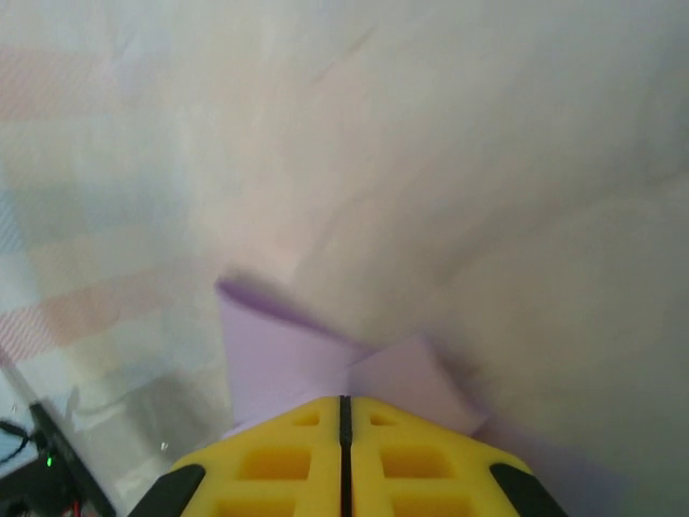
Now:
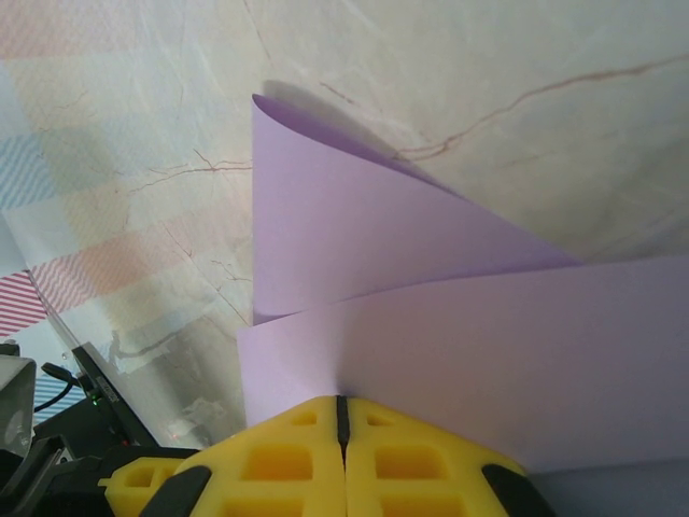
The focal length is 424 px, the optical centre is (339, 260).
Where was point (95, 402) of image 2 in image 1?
[50, 459]
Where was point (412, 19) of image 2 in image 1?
[312, 289]
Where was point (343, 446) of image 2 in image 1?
on the gripper
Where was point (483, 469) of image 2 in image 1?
on the gripper
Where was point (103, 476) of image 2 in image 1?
out of view
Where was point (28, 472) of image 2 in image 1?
out of view
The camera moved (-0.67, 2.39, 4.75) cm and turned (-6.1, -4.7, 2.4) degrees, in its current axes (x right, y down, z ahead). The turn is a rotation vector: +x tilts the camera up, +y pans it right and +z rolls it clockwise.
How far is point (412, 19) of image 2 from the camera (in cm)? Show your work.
In image 1: (312, 289)
Lens distortion: small
With the camera's turn undone = (312, 289) rotated by (6.1, 4.7, -2.4) degrees = (347, 244)
Shift in y = 244 − 19 = 225 px
Pixels from centre = 244 − 260 = -16 px
Depth = (focal length × move down − pixels from centre × move ahead) ÷ shift = (424 × 2.39 − (-16) × 4.75) ÷ 225 = (1013.36 − (-76)) ÷ 225 = 1089.36 ÷ 225 = 4.8 cm
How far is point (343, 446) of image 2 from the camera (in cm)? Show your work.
In image 1: it moves with the camera, so can't triangulate
Estimated depth ≈ 6.8 cm
